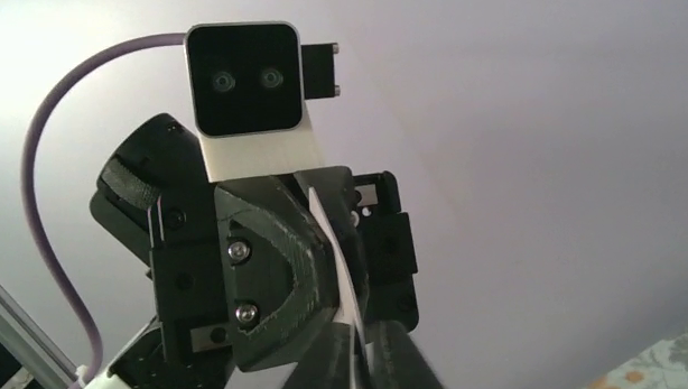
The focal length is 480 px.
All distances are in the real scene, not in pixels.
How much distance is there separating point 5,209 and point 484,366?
684 millimetres

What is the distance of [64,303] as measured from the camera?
668 mm

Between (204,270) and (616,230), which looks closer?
(204,270)

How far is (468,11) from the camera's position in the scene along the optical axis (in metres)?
0.577

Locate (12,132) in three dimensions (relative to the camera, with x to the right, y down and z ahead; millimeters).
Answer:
(-412, -77, 604)

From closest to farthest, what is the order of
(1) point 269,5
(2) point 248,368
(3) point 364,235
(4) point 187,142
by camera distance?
(2) point 248,368 < (3) point 364,235 < (4) point 187,142 < (1) point 269,5

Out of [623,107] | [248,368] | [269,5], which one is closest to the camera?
[248,368]

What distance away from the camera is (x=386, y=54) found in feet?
1.931

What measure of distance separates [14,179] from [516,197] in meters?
0.651

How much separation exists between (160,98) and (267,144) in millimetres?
460

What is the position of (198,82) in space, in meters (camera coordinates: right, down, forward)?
(-0.054, -0.042, 0.178)

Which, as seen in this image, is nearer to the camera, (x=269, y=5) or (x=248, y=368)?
(x=248, y=368)

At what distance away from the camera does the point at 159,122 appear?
25.7 centimetres

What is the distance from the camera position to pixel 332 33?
0.581 m

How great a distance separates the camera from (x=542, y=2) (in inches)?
22.67

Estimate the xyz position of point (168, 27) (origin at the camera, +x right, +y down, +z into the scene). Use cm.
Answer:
(-21.1, -20.1, 57.4)

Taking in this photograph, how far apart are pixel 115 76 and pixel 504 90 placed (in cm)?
48.4

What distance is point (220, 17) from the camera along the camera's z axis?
0.573 m

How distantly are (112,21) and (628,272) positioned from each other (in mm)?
754

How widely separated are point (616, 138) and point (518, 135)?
0.134 meters

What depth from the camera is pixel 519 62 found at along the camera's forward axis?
59.4 cm

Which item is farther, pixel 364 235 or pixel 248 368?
pixel 364 235

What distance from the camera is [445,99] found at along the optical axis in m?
0.604
